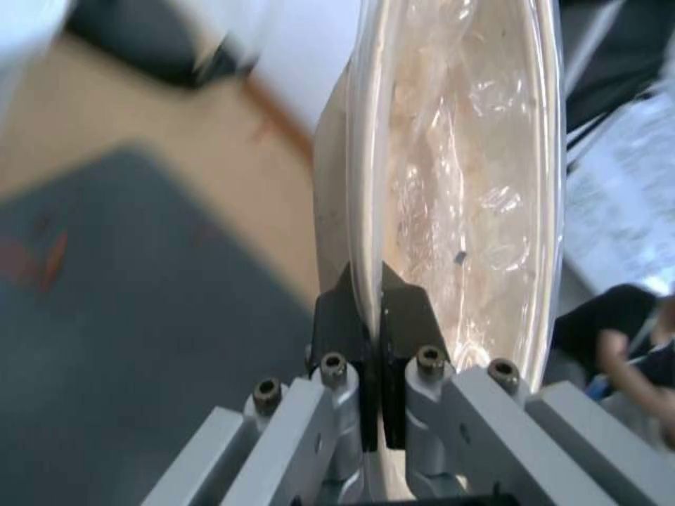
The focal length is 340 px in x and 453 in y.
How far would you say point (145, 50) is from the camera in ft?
0.521

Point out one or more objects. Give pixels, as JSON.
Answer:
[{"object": "bowl", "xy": [463, 176]}]

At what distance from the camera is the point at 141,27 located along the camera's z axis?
0.527 ft

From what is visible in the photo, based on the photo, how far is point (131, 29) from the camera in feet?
0.514
